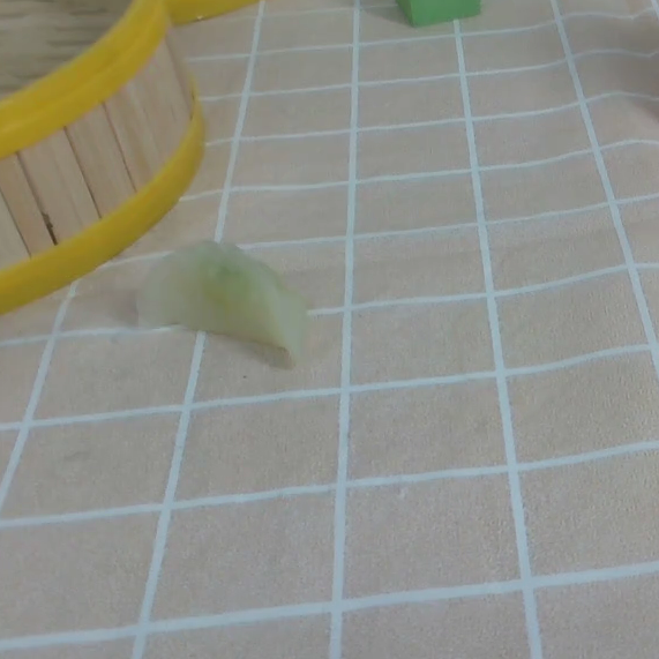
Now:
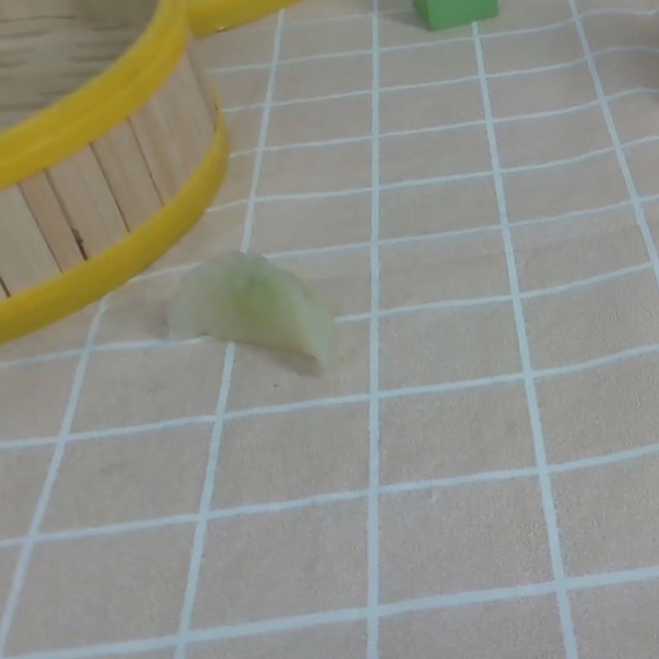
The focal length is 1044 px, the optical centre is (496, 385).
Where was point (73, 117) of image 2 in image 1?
[46, 99]
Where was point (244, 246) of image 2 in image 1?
[217, 236]
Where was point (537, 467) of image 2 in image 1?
[506, 466]
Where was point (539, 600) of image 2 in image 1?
[505, 598]
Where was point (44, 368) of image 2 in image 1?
[9, 353]
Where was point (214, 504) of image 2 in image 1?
[178, 495]
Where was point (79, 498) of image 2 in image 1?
[41, 484]
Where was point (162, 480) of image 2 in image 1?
[126, 469]
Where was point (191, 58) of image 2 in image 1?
[168, 44]
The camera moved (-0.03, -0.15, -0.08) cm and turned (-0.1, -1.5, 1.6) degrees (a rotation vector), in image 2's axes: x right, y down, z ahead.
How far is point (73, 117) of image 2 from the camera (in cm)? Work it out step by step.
Same point in image 1: (46, 99)
Lens distortion: small
Corrected for the turn = (46, 99) rotated by (0.1, 1.5, -1.6) degrees = (70, 112)
Shift in y = 112 - 117 = -5 px, too small to triangulate
Depth by eye ≈ 34.4 cm
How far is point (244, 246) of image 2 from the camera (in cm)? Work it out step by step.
Same point in image 1: (217, 236)
Lens distortion: small
Corrected for the turn = (217, 236) rotated by (0.1, 1.5, -1.6) degrees = (242, 243)
Shift in y = 243 - 246 = -3 px, too small to triangulate
Depth by eye ≈ 38.9 cm
